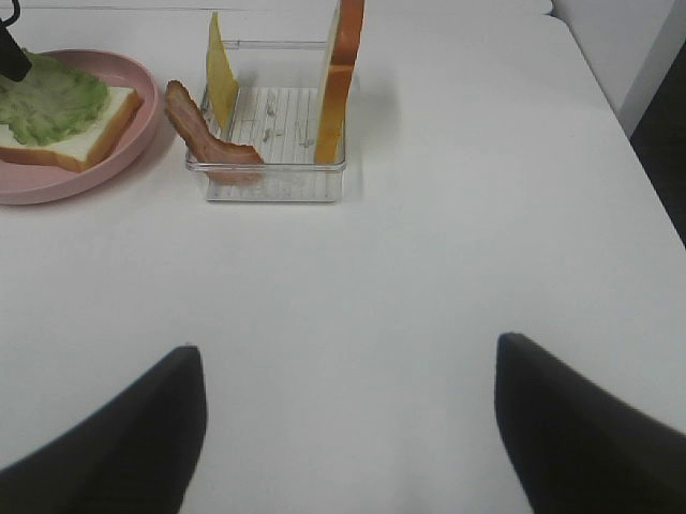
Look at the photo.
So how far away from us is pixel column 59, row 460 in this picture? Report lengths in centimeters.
7.4 centimeters
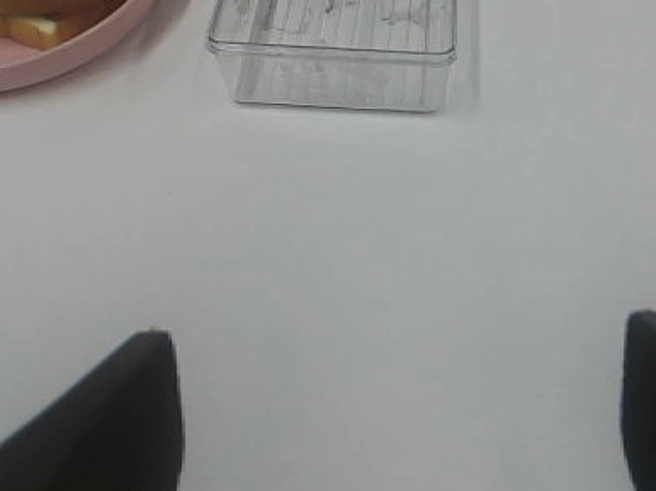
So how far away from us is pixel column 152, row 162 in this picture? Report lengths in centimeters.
45.6 centimeters
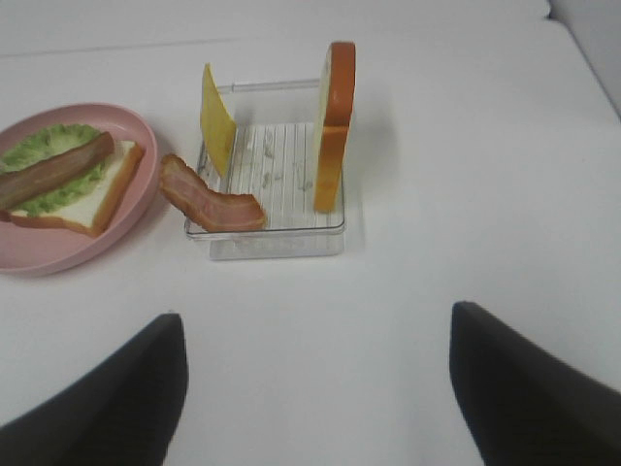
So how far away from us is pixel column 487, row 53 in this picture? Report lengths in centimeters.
57.0 centimeters
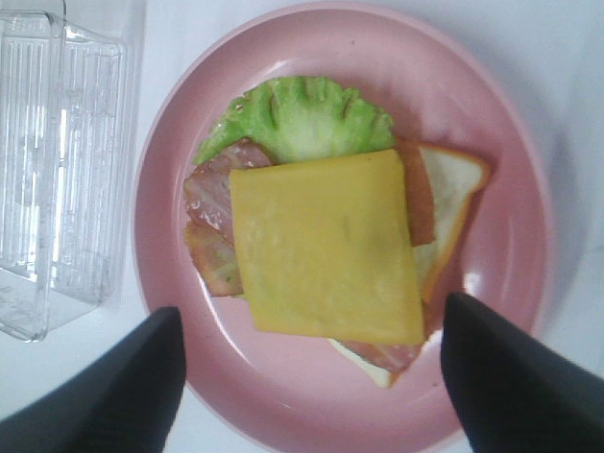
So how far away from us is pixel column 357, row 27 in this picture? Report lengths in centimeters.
20.2 centimeters
